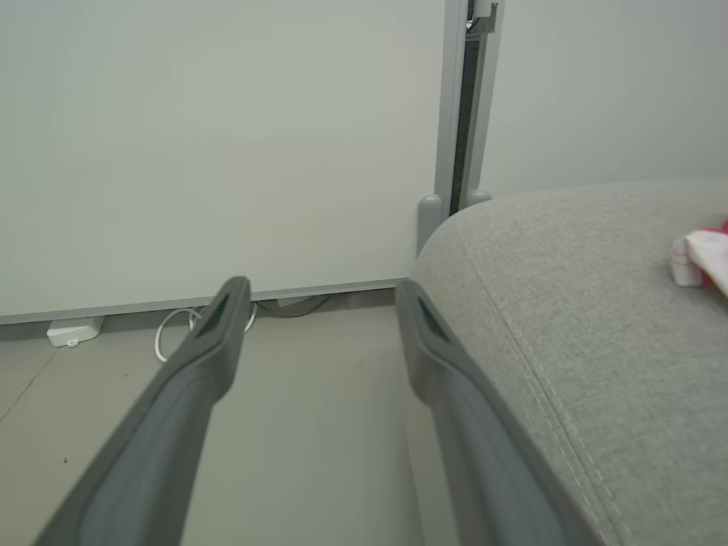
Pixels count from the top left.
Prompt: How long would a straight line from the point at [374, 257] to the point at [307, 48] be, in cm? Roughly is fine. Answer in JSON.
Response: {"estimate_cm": 35}

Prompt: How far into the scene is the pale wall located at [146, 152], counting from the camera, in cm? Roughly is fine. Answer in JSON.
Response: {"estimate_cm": 54}

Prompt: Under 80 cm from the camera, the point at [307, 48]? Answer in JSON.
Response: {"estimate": true}

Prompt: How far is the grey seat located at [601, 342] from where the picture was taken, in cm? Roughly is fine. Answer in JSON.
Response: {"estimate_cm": 19}

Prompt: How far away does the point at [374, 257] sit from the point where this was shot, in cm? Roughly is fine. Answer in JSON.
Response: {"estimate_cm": 69}

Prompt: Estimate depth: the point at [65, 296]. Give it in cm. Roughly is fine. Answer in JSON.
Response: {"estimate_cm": 65}

